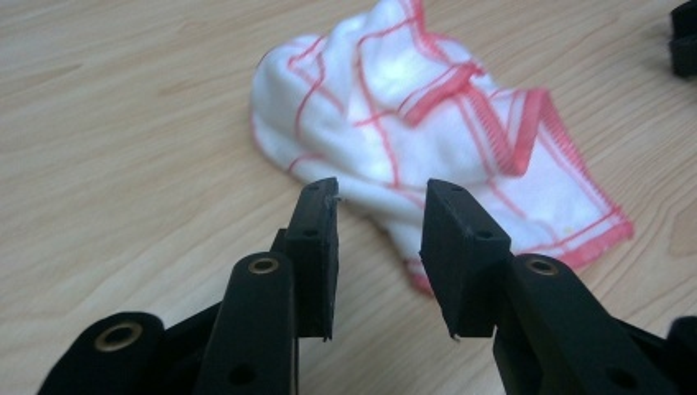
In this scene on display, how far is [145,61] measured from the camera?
0.737 feet

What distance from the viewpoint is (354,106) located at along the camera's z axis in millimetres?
155

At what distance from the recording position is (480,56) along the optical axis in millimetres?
231

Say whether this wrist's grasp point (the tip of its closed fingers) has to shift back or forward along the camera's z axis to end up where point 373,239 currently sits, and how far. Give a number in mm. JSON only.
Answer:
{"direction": "forward", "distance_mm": 46}

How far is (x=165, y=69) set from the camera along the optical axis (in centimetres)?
22.0

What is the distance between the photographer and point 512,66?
22.5 cm

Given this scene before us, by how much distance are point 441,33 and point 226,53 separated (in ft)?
0.48

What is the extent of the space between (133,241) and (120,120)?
0.08 metres

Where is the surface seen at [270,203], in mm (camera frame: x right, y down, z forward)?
(-36, 3, 167)

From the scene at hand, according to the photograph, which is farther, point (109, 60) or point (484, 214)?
point (109, 60)

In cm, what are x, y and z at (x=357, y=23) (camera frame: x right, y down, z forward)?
(0.5, -8.0, 16.4)

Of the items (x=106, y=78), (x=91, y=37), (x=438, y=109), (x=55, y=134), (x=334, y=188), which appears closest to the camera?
(x=334, y=188)

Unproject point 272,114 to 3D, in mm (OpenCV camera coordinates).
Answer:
(-36, -40, 171)

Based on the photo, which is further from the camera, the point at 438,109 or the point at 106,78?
the point at 106,78

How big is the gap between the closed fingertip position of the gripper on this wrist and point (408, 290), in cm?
4.8

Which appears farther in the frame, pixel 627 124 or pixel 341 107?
pixel 627 124

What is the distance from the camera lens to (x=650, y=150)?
0.19m

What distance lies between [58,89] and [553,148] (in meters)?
0.28

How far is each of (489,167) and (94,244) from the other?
0.17 metres

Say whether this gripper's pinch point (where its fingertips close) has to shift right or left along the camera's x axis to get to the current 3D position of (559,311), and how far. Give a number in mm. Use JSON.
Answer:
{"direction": "right", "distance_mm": 24}

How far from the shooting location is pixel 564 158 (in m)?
0.17

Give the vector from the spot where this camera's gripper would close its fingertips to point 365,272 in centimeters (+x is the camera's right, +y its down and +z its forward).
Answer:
(-0.3, 2.5, 3.7)

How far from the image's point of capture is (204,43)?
0.772 ft

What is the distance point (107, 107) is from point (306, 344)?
6.90 inches

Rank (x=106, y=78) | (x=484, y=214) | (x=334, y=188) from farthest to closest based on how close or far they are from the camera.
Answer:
(x=106, y=78) → (x=334, y=188) → (x=484, y=214)

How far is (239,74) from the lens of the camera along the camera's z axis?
218mm

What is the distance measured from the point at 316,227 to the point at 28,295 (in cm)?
14.1
